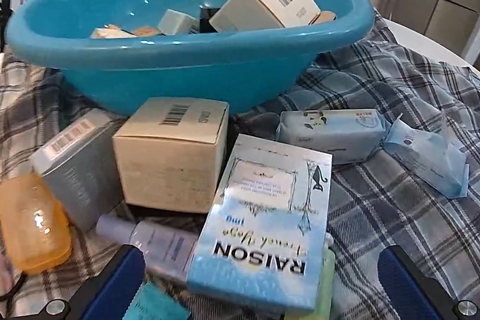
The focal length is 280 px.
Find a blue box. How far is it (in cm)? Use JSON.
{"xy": [257, 256], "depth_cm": 11.6}
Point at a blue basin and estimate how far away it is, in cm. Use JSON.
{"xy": [267, 67], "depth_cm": 17.4}
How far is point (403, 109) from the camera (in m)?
0.242
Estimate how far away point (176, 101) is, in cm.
15.3
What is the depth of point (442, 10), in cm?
122.9
